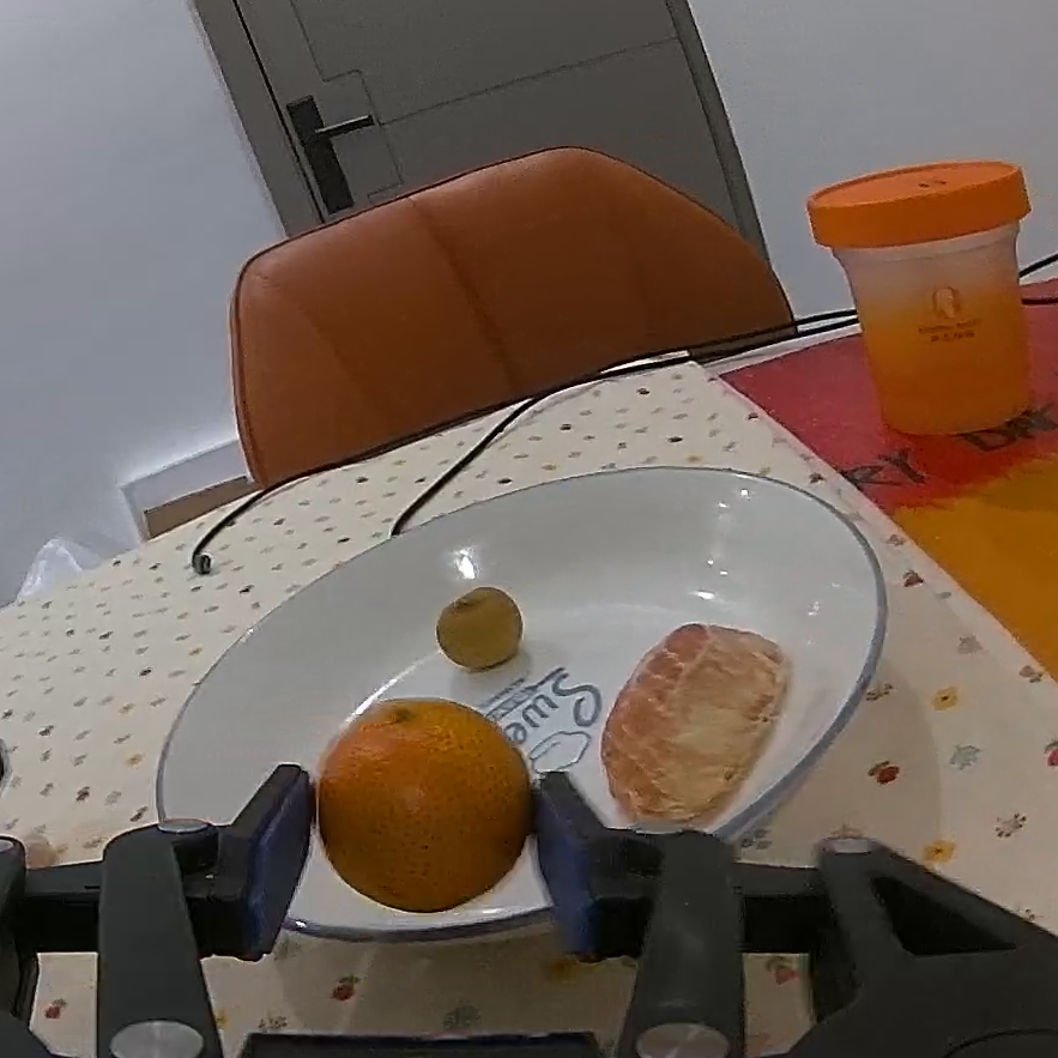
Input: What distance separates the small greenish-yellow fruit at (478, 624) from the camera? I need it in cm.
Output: Roughly 29.1 cm.
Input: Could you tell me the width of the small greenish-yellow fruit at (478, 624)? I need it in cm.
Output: Best guess: 2.9 cm.
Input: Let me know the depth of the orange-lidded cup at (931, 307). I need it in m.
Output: Looks like 0.314 m.
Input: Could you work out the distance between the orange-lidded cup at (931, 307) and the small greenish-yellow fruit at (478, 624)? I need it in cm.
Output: Roughly 23.0 cm in a straight line.
